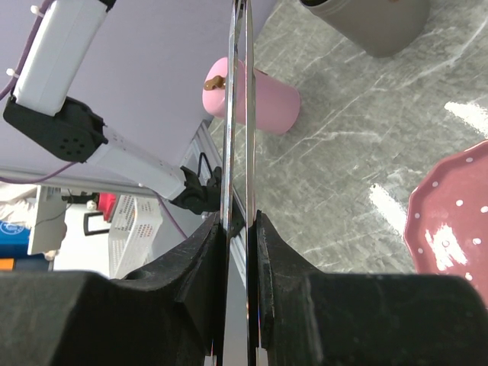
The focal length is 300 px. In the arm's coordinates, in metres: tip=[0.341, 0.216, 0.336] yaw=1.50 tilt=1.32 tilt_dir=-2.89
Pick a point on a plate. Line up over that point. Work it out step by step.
Plate: at (446, 229)
Where the gripper would land: (466, 246)
Error right in the picture ~ -0.017 m
Error up in the picture ~ 0.021 m
Picture right, in the arm's axes = (cos(yaw), sin(yaw)) = (cos(1.50), sin(1.50)) = (0.071, 0.997)
Picture up, in the arm's axes = (-sin(yaw), cos(yaw)) = (-0.997, 0.071)
Move = error right * picture right + error up * picture up = -0.017 * (0.071, 0.997) + 0.021 * (-0.997, 0.071) = (-0.022, -0.015) m
New position = tip + move = (0.341, 0.216) + (-0.022, -0.015) = (0.319, 0.201) m
Length of the move = sqrt((-0.022)**2 + (-0.015)**2) = 0.027 m
Lined up before the move (within 0.02 m)? 0.027 >= 0.02, so no
